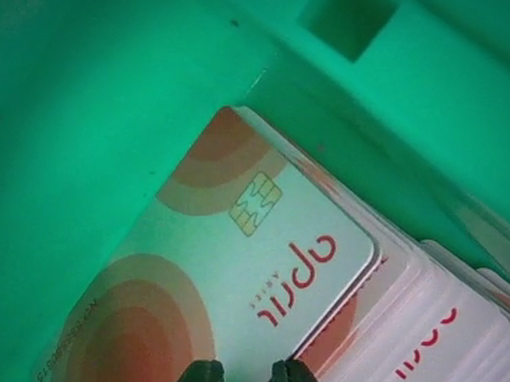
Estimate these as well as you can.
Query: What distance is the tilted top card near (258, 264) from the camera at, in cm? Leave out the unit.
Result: 10.7
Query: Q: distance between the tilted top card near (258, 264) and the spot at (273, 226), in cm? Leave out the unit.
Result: 0.8
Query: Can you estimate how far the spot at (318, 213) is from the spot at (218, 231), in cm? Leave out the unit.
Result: 2.3
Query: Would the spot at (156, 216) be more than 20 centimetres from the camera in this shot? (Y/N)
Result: N
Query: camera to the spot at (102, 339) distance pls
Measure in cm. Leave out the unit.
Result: 12.9
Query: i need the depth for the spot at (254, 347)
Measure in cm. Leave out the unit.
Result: 10.2
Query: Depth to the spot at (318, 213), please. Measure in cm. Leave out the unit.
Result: 10.3
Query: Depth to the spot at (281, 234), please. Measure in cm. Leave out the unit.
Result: 10.6
